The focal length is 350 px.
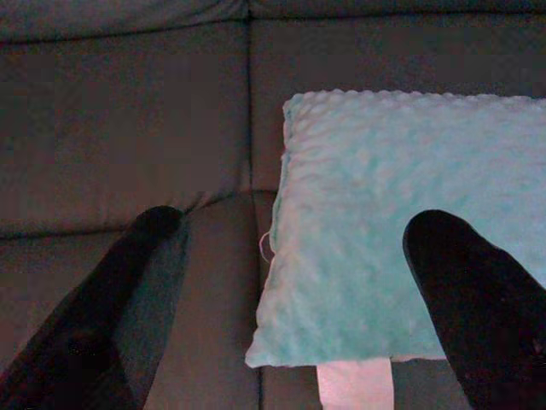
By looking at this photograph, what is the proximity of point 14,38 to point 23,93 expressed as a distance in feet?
0.24

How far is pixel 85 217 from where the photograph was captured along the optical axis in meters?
0.36

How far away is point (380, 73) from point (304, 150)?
19.1 cm

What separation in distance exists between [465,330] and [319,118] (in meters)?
0.25

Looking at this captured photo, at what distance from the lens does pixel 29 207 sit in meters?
0.36

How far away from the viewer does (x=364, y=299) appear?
9.71 inches

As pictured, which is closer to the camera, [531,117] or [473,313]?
[473,313]

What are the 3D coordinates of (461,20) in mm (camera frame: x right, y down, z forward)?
(234, -233, 434)

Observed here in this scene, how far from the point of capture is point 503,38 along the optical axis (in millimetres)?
421

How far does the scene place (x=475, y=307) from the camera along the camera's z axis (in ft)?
0.23

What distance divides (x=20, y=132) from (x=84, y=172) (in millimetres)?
98

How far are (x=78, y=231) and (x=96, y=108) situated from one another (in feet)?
0.50

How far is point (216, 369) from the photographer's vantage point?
0.930ft

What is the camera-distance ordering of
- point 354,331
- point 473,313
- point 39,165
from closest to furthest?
point 473,313 < point 354,331 < point 39,165

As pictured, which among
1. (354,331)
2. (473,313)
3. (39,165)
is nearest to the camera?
(473,313)

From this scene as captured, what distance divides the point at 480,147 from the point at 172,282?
27.0 centimetres

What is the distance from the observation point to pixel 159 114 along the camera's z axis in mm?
404

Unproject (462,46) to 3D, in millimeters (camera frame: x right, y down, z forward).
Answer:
(227, -193, 419)

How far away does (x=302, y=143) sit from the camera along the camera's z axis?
0.30 metres

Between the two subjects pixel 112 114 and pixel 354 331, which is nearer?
pixel 354 331

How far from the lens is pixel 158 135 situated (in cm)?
39.3

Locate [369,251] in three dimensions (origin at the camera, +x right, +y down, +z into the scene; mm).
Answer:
(68, 34, 253)

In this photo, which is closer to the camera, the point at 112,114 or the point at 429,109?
the point at 429,109
